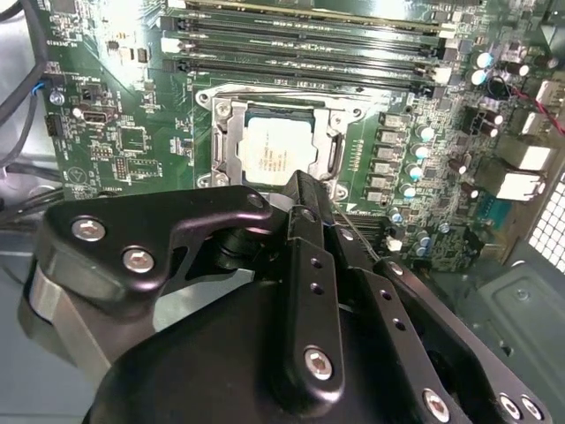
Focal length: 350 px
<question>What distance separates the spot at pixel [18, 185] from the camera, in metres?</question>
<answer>0.258 m</answer>
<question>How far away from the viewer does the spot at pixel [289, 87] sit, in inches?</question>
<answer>8.3 in</answer>
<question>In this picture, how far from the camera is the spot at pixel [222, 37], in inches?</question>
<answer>7.7 in</answer>
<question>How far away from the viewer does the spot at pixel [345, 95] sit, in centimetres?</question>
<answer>21.5 cm</answer>
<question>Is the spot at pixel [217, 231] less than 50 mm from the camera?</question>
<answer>no</answer>
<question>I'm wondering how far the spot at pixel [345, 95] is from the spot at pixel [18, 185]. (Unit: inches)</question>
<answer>9.7 in</answer>
